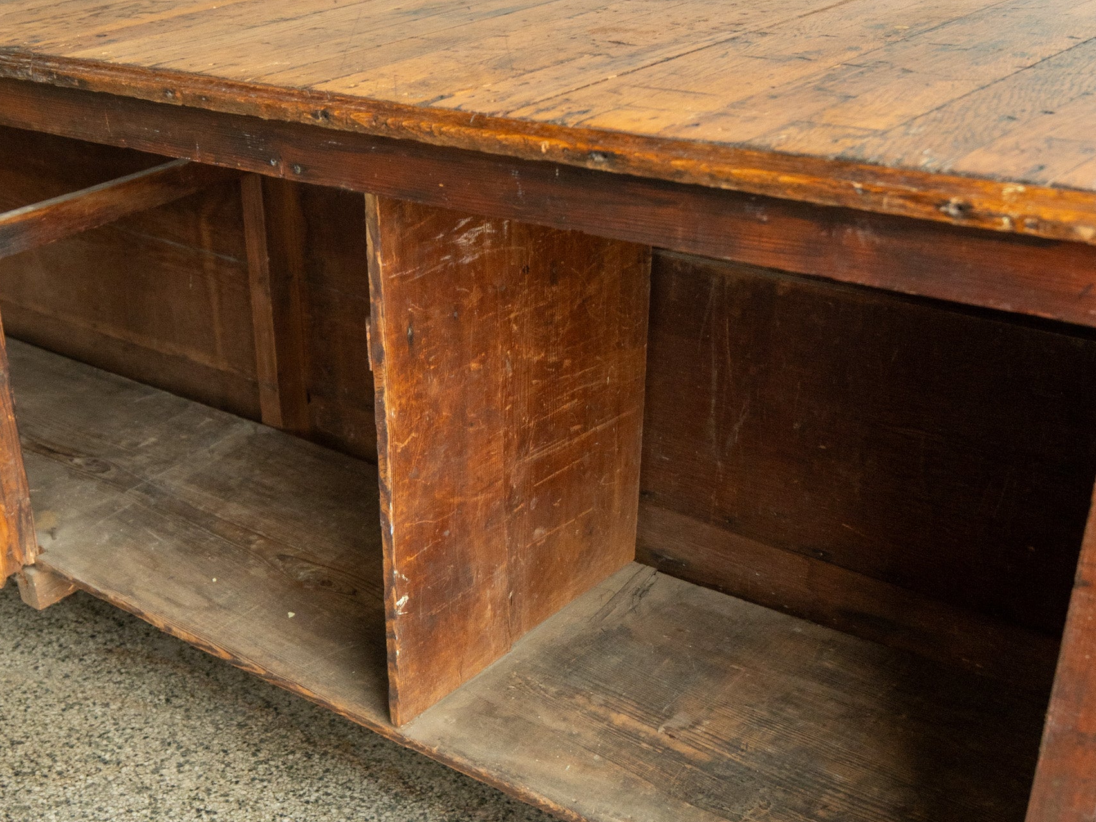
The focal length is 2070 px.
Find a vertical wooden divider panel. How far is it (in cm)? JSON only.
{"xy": [498, 430], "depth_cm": 251.3}
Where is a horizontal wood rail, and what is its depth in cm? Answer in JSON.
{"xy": [72, 213], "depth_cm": 275.7}
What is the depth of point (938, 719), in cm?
253.1
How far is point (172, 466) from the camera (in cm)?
315.4
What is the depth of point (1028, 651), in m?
2.581
